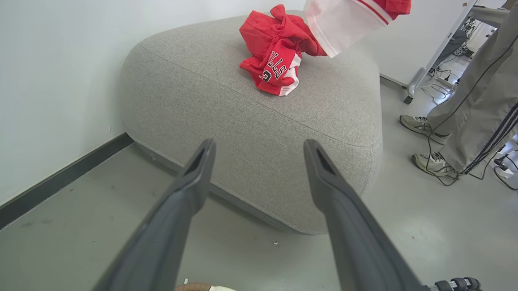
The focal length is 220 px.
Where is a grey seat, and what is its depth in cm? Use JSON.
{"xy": [259, 114], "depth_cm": 37.6}
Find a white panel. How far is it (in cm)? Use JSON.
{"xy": [345, 15], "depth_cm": 37.9}
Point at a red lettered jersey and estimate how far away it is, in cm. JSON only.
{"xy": [277, 51], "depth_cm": 35.5}
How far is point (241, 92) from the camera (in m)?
0.384
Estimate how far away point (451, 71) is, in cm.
264.0
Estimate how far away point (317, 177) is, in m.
0.094
